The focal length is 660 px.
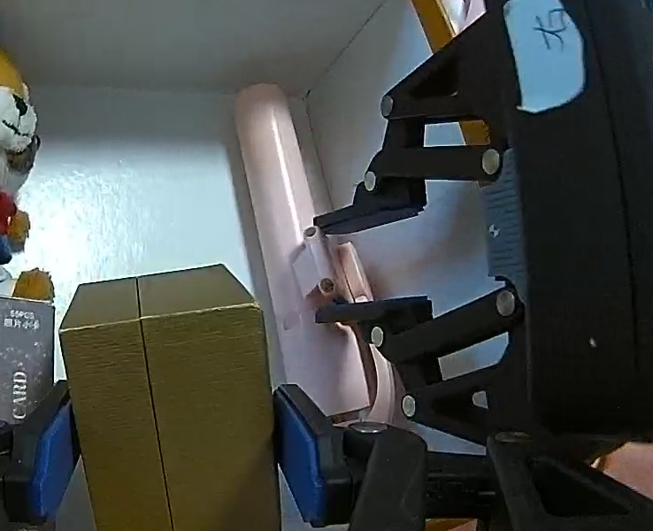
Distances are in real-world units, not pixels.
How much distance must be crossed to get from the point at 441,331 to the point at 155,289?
0.079 meters

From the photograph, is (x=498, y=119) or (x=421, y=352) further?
(x=421, y=352)

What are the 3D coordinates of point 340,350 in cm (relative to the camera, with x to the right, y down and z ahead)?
(0.6, 3.4, 26.4)

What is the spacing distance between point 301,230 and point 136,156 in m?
0.082

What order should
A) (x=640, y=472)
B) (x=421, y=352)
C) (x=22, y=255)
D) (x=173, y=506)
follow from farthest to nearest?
1. (x=640, y=472)
2. (x=22, y=255)
3. (x=421, y=352)
4. (x=173, y=506)

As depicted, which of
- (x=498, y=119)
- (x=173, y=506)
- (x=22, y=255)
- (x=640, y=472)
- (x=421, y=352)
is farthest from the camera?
(x=640, y=472)

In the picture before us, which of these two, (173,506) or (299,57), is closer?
(173,506)

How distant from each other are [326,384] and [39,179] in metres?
0.147

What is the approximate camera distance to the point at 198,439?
129mm

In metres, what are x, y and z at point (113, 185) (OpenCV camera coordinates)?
(-0.092, -0.035, 0.276)

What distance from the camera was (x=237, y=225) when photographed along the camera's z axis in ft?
0.984

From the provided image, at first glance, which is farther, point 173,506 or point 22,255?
point 22,255

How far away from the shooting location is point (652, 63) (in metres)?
0.107

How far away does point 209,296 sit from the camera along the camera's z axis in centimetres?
13.6

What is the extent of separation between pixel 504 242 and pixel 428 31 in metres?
0.142

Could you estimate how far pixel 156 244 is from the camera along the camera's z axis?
0.911 ft

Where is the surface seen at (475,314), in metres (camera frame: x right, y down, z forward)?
(0.038, 0.012, 0.166)

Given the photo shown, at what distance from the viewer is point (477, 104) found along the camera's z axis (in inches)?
6.37

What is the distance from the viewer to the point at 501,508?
0.268ft

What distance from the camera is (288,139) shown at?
302 mm

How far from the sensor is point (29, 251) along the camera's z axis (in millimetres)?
247

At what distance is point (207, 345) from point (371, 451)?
41 mm

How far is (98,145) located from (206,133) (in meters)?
0.054
